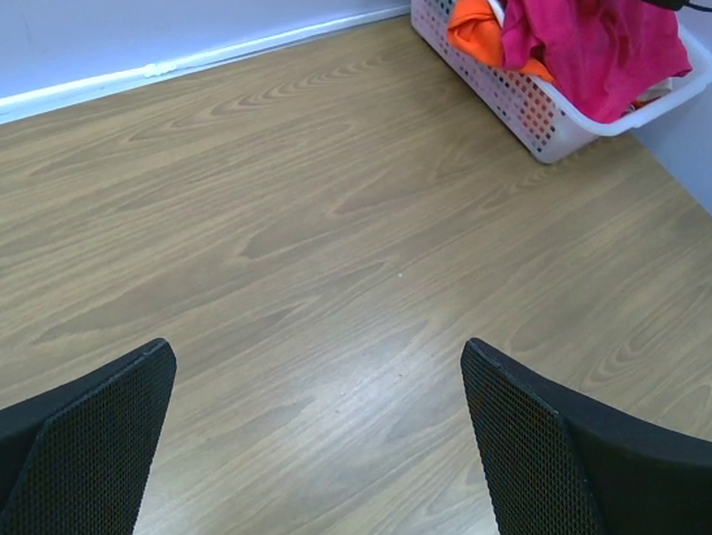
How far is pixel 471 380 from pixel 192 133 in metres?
0.479

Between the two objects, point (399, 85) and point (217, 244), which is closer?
point (217, 244)

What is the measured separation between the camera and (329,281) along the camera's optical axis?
1.610ft

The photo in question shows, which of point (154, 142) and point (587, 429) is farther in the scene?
point (154, 142)

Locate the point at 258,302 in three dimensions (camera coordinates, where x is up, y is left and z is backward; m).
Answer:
(-0.032, 0.089, -0.464)

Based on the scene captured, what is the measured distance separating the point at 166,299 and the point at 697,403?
0.530 meters

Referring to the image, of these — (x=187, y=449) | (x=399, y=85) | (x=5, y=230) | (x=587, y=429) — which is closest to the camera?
(x=587, y=429)

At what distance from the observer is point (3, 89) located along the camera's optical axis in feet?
1.631

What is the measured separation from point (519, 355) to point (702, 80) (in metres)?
0.409

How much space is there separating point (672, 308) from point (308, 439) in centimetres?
43.1

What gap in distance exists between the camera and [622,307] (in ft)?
1.832

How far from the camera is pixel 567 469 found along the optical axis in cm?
8.2

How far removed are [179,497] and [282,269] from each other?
215mm

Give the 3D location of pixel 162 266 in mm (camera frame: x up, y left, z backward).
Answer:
(1, 177, -459)

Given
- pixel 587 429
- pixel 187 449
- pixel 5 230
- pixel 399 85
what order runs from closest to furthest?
pixel 587 429 → pixel 187 449 → pixel 5 230 → pixel 399 85

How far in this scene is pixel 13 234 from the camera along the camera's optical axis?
0.440m

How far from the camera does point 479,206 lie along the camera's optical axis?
579 mm

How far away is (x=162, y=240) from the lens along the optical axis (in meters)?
0.471

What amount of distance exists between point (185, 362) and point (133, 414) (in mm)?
322

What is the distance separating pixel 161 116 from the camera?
21.25 inches

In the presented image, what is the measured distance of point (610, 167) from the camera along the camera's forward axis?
663mm

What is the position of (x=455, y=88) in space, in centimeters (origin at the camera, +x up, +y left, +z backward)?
(23.0, -12.7, -66.8)

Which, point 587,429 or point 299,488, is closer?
point 587,429
